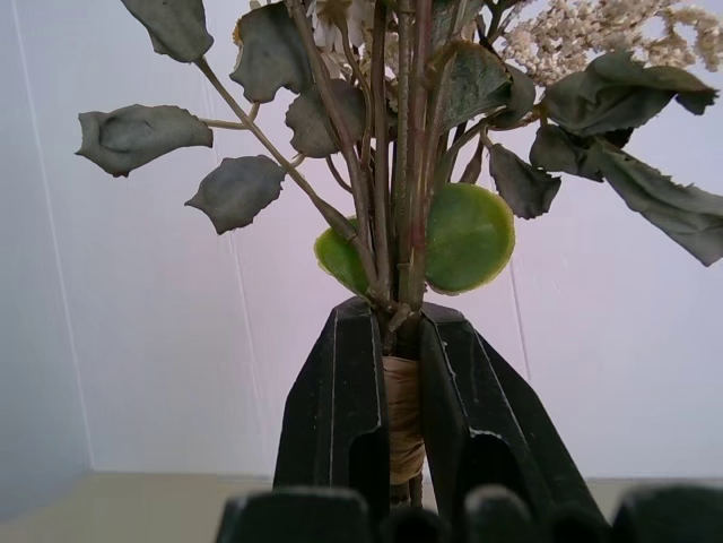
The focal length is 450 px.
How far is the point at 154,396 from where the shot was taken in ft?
2.45

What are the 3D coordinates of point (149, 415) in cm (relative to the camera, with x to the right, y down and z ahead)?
(-34.9, 24.5, 75.4)

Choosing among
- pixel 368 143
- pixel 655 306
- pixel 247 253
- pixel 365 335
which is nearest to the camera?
pixel 365 335

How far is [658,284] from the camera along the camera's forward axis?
49.9cm

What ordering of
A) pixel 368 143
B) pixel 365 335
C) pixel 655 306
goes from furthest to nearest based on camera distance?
pixel 655 306, pixel 368 143, pixel 365 335

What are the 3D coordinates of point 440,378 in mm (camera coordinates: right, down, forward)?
(14, 18, 73)

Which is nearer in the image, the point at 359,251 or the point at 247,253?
the point at 359,251

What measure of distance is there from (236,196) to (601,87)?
9.2cm

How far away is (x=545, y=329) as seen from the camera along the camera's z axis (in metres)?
0.54

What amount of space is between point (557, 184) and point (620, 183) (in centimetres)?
2.1

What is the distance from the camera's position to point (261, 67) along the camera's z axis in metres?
0.10

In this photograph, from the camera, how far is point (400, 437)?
8.3 centimetres

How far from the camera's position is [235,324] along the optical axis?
0.68m

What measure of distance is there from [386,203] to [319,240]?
0.072 ft

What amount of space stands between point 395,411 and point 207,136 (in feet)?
0.28

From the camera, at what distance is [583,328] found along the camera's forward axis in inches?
20.81

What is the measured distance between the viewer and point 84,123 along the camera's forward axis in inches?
4.51

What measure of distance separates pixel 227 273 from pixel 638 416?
1.877ft

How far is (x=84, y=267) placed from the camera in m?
0.78

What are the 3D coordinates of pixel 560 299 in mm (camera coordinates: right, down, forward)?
(245, 34, 534)

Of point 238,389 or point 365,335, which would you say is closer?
point 365,335

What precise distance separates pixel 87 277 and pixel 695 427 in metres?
0.91

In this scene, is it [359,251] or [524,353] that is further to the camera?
[524,353]
